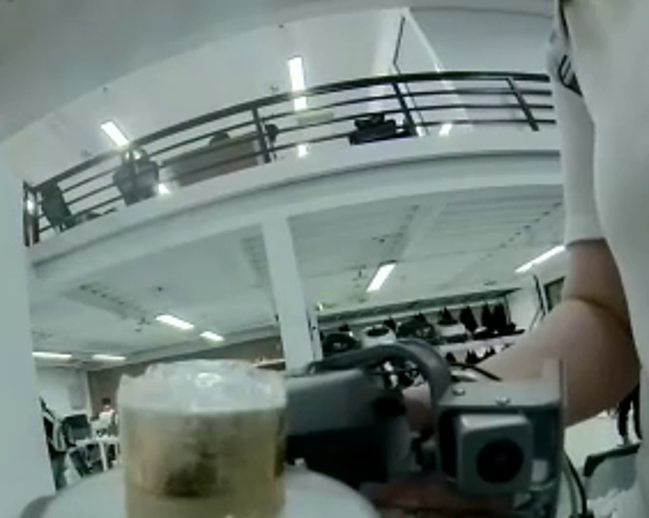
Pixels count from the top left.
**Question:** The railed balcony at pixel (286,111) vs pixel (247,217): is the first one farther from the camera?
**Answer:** Yes.

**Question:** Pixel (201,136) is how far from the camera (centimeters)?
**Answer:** Around 354.8 cm.

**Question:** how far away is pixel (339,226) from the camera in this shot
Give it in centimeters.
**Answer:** Around 362.6 cm.

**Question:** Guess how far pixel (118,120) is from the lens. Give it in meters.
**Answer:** Around 4.094 m.

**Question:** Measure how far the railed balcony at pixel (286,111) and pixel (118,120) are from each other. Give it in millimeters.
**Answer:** Around 2159 mm.

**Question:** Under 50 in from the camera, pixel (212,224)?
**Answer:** No.

